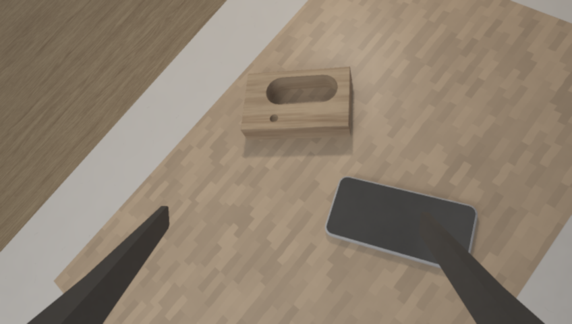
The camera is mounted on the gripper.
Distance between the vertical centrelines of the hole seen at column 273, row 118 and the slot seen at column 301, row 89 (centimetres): 4.9 centimeters
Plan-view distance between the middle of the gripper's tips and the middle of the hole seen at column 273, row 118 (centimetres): 21.6 centimeters
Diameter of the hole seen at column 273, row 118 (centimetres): 1.0 centimeters
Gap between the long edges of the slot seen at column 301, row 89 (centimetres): 3.9 centimeters
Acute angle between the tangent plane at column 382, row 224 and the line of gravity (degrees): 90°
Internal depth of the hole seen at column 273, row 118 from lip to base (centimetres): 0.7 centimeters
